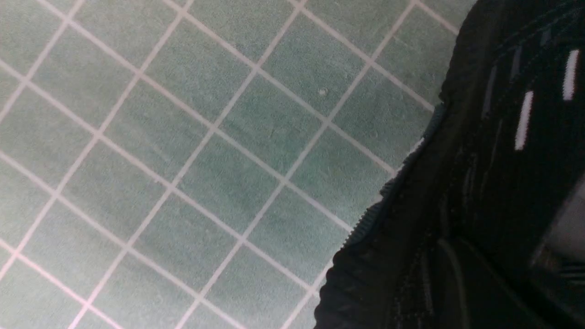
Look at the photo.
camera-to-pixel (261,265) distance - 236 millimeters.
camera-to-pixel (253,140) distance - 237 millimeters.
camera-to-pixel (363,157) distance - 237 millimeters.
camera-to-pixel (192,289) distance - 236 millimeters.
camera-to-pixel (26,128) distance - 240 millimeters.
